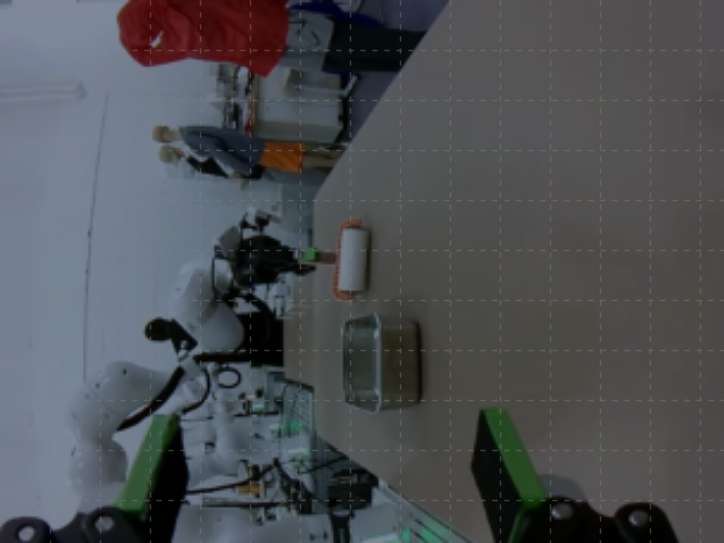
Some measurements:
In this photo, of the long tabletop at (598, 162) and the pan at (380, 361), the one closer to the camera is the long tabletop.
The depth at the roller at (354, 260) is 3 ft.
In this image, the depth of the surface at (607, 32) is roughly 1 ft.
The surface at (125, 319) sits 15 ft from the camera.
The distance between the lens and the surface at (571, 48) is 1 ft.
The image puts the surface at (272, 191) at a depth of 18 ft.
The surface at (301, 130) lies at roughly 15 ft from the camera.
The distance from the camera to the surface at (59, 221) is 15 ft.
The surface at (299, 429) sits 8 ft from the camera.
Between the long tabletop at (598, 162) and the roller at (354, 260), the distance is 2 ft.
